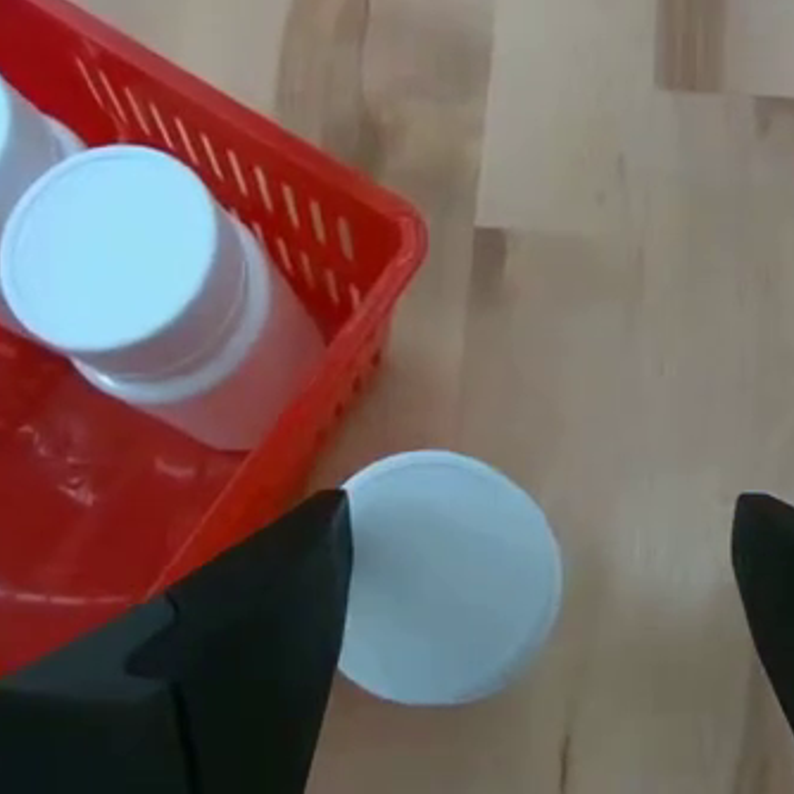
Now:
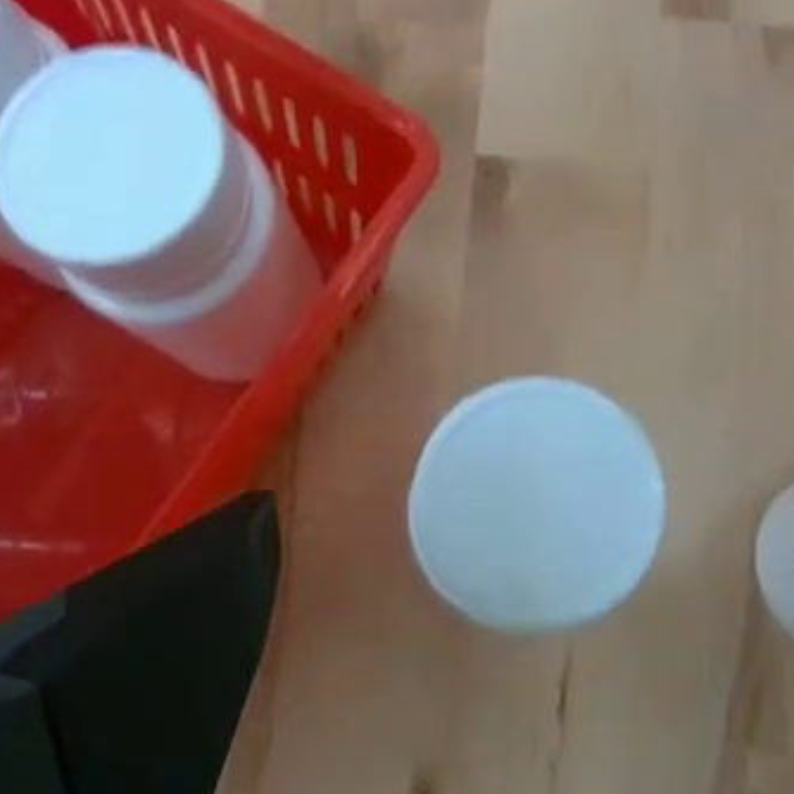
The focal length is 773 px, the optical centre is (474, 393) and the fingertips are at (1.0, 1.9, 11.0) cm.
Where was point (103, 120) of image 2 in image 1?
[106, 213]
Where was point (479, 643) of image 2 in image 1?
[475, 716]
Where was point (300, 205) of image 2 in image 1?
[303, 279]
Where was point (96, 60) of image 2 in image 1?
[104, 156]
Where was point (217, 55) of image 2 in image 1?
[220, 145]
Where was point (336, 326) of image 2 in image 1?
[337, 397]
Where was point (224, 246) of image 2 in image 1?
[222, 325]
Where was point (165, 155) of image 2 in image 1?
[161, 245]
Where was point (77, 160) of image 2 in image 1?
[81, 251]
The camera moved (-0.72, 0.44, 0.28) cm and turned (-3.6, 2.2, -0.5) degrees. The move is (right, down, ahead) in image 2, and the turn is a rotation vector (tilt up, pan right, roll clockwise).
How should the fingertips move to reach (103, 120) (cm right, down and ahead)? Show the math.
Match in image 1: (106, 213)
Lens distortion: small
Without the rotation = (106, 213) rotated by (3.6, -2.2, 0.5) degrees = (64, 153)
Disparity in x = 64 - 103 = -39 px
Pixels from centre = 64 - 474 = -410 px
Depth = (focal length * move right - pixels from centre * move ahead) / disparity = (773 * (-0.72) - (-410) * 0.28) / (-39) = (-556.56 - (-114.8)) / (-39) = -441.76 / (-39) = 11.3 cm
Right of the camera = (x - centre x) * depth / focal length = (103 - 474) * 11.3 / 773 = -5.4 cm
Down from the camera = (y - centre y) * depth / focal length = (120 - 393) * 11.3 / 773 = -4.0 cm
Offset = (right, down, depth) - fingertips = (-5.4, -4.0, 11.3) - (1.0, 1.9, 11.0) = (-6.4, -5.9, 0.3) cm
Would the fingertips close on that exact spot? no
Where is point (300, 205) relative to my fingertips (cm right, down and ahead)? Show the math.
Match in image 1: (303, 279)
Lens distortion: small
Without the rotation = (303, 279) rotated by (3.6, -2.2, 0.5) degrees = (271, 226)
Disparity in x = 271 - 300 = -29 px
Pixels from centre = 271 - 474 = -203 px
Depth = (focal length * move right - pixels from centre * move ahead) / disparity = (773 * (-0.72) - (-203) * 0.28) / (-29) = (-556.56 - (-56.84)) / (-29) = -499.72 / (-29) = 17.2 cm
Right of the camera = (x - centre x) * depth / focal length = (300 - 474) * 17.2 / 773 = -3.9 cm
Down from the camera = (y - centre y) * depth / focal length = (205 - 393) * 17.2 / 773 = -4.2 cm
Offset = (right, down, depth) - fingertips = (-3.9, -4.2, 17.2) - (1.0, 1.9, 11.0) = (-4.9, -6.1, 6.2) cm
Would the fingertips close on that exact spot? no
